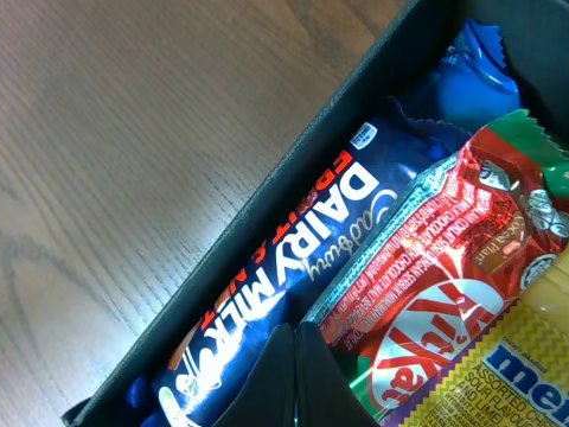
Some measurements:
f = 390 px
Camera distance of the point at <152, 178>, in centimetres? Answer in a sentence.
Along the camera's viewing axis, the point at <152, 178> is 20.9 centimetres out.
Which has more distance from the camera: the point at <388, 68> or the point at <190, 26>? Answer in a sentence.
Of the point at <190, 26> and the point at <388, 68>, the camera is farther from the point at <190, 26>.
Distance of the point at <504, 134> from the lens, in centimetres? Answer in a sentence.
The image puts the point at <504, 134> at a depth of 8.9 centimetres.
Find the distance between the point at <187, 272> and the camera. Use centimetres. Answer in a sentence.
The distance between the lens and the point at <187, 272> is 20.5 centimetres.
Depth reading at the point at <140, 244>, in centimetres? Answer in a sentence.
The depth of the point at <140, 244> is 21.5 centimetres.
